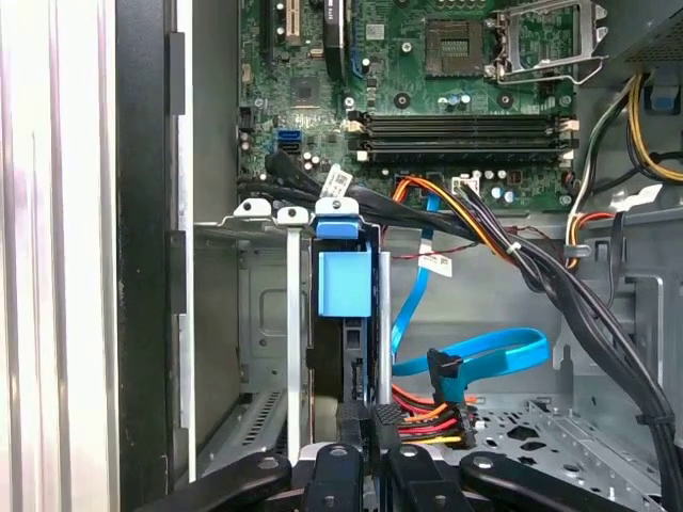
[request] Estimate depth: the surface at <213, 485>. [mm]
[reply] 96 mm.
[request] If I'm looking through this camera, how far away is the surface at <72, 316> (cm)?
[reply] 33.8 cm.
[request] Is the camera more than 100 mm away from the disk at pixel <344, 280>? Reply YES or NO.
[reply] YES.
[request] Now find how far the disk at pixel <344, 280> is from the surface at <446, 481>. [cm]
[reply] 9.0 cm.
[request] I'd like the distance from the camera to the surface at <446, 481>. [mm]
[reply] 95 mm.
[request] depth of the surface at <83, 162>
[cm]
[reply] 33.8 cm.
